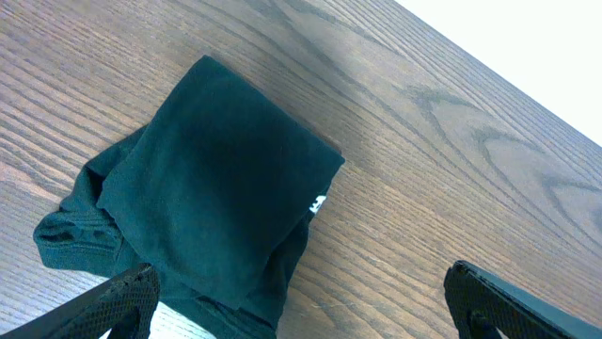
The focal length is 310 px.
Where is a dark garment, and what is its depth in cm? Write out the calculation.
Location: (191, 199)
Edge pixels: (103, 151), (307, 236)
Size in the image = √((307 − 103)² + (236 − 151)²) = 221 px
Real size ≈ 17.0 cm
Distance from the camera = focal length × real size ÷ size in the image = 310 × 17.0 ÷ 221 = 23.8 cm
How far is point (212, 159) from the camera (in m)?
0.228
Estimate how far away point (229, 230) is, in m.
0.227
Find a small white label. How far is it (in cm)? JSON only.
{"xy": [314, 208], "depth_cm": 26.9}
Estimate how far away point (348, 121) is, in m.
0.310
